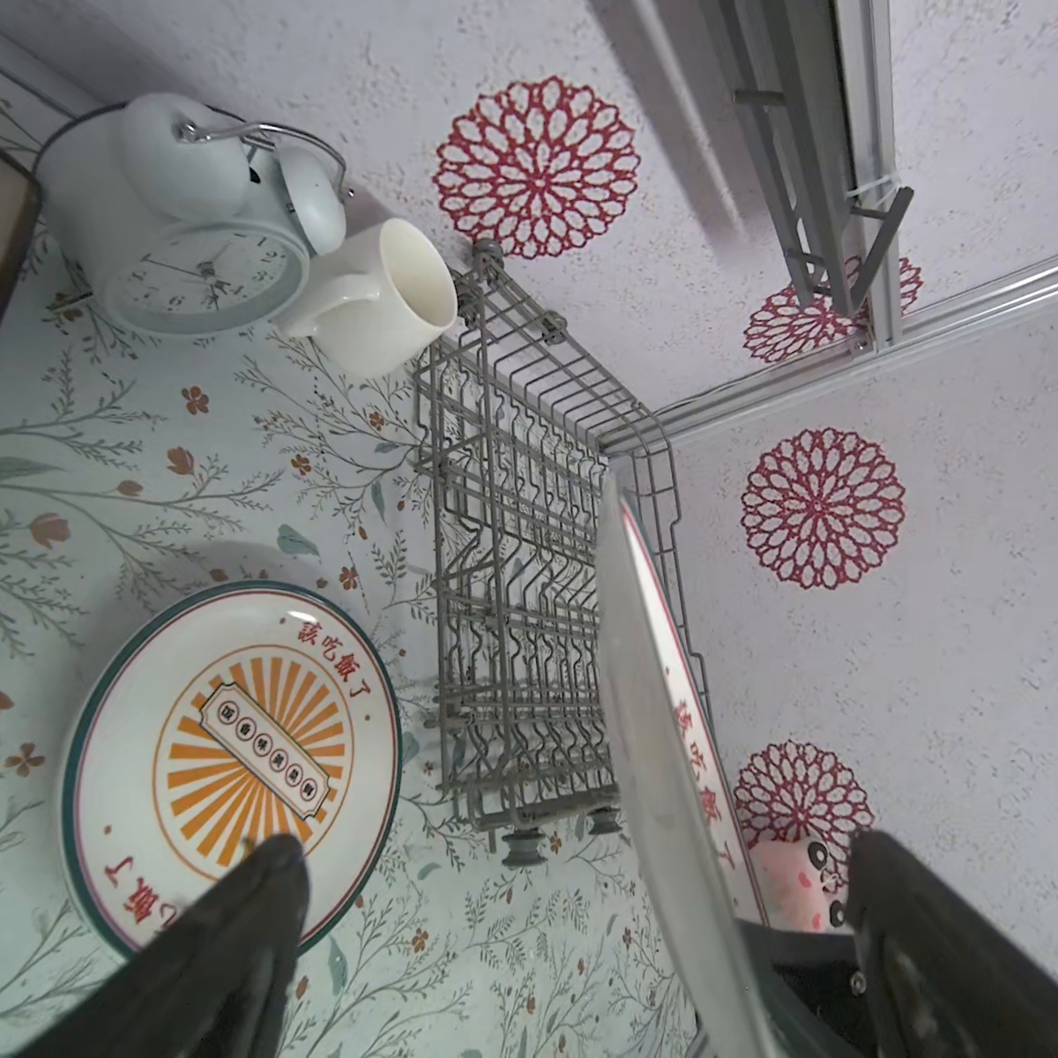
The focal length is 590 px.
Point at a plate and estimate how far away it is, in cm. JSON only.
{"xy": [238, 729], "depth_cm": 30.2}
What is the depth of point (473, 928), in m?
0.434
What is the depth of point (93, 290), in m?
0.272
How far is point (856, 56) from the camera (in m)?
0.359
